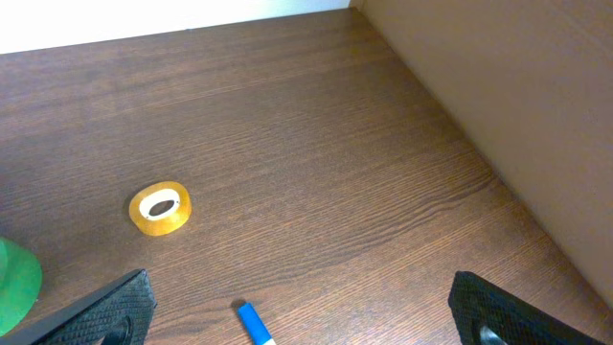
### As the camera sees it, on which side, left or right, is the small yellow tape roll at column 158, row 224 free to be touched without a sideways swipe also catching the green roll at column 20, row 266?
Right

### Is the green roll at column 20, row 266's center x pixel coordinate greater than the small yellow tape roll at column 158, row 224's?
No

